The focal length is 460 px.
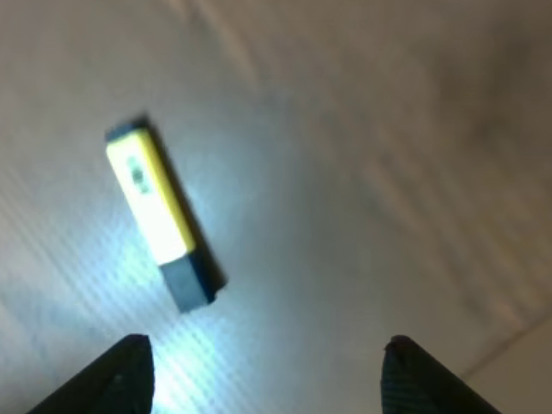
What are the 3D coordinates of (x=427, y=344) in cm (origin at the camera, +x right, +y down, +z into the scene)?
(8.7, 7.9, 26.9)

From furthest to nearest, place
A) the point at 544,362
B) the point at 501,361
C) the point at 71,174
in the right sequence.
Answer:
the point at 71,174
the point at 501,361
the point at 544,362

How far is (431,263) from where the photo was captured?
0.26 meters

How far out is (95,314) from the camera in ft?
0.98

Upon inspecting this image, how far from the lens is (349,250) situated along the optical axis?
26.5 cm

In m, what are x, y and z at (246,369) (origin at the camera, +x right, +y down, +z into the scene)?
(-0.019, 0.102, 0.290)

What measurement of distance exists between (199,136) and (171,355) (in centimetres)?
14.2

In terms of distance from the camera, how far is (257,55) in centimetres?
25.1

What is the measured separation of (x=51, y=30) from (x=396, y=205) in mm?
226

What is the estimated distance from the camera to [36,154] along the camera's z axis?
283 mm

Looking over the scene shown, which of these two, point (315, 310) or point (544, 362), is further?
point (315, 310)

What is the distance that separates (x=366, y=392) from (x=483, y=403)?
0.23 m

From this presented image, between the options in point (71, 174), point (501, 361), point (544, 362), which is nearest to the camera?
point (544, 362)

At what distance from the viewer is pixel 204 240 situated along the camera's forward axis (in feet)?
0.91

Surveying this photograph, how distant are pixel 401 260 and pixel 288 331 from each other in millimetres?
80

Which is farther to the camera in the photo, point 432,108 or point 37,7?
point 37,7

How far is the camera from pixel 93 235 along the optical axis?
0.29m

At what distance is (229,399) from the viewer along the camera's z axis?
29.6 centimetres

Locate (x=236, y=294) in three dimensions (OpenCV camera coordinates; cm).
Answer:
(-2.4, 5.3, 28.1)

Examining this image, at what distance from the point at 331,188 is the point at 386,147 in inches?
1.47

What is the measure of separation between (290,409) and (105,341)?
129mm

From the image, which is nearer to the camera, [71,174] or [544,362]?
[544,362]

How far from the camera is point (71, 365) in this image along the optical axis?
311 millimetres
